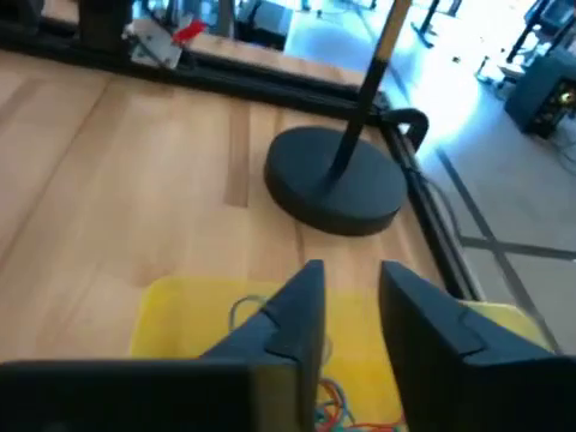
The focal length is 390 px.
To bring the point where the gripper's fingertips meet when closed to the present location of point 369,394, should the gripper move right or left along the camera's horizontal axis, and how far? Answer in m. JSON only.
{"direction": "right", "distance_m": 0.036}

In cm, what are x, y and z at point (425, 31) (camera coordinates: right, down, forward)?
(151.0, -202.6, 415.4)

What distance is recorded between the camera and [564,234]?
80.22 inches

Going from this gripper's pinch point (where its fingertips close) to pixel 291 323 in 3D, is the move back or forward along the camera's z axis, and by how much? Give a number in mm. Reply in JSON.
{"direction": "back", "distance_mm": 38}

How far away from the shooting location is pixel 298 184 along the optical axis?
1.222ft

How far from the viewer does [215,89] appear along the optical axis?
0.50 m

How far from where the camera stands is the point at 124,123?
0.42 metres

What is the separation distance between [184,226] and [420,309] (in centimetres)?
28.7

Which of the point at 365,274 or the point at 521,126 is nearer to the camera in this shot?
the point at 365,274

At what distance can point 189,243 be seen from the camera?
0.33m

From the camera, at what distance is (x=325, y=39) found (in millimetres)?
3226

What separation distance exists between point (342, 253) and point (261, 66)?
0.32 metres

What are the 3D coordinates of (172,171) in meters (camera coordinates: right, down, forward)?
(-0.110, -0.043, 0.384)

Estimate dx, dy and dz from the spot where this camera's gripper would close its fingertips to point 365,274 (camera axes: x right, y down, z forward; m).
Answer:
(0.050, 0.034, 0.242)

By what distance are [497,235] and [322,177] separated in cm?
180.5

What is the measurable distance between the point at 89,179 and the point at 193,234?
105mm

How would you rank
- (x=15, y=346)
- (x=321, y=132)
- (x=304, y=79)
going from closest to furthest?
1. (x=15, y=346)
2. (x=321, y=132)
3. (x=304, y=79)

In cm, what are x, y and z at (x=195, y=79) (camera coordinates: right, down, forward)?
(-11.4, -16.9, 49.5)

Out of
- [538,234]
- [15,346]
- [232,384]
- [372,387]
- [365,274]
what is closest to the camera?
[232,384]

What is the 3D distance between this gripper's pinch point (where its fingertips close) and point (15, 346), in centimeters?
23.2

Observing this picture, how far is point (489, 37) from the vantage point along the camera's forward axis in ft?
12.82

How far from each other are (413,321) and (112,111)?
0.43 meters

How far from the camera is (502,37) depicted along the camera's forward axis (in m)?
3.81

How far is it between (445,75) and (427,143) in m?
1.49

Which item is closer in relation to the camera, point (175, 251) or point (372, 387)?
point (372, 387)

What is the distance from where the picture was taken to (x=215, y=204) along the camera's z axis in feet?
1.20

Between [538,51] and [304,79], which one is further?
[538,51]
